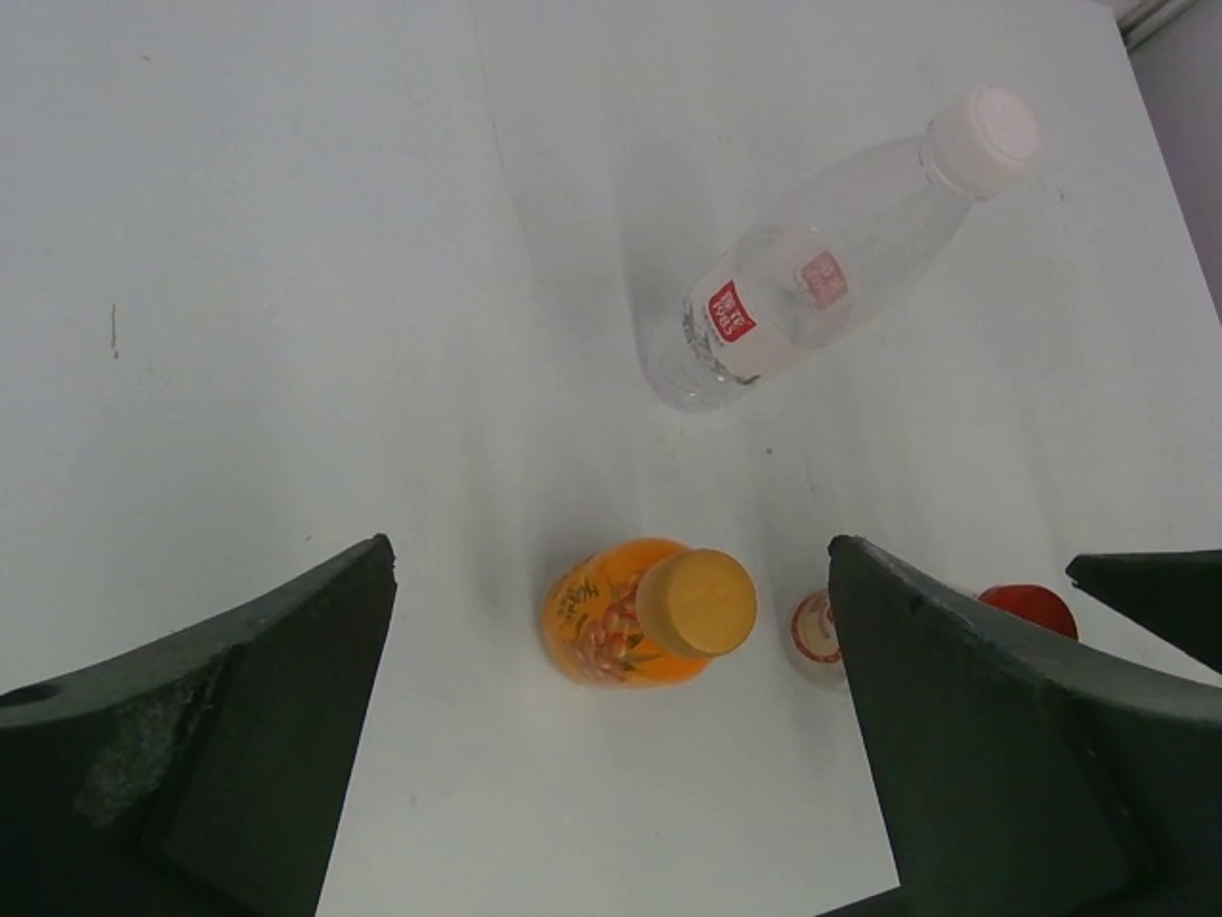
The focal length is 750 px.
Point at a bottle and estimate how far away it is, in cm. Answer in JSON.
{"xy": [829, 256], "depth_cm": 29.6}
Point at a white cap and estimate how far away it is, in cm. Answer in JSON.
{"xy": [986, 144], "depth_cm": 23.8}
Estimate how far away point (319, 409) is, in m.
0.360
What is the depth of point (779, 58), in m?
0.545
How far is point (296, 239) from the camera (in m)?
0.378
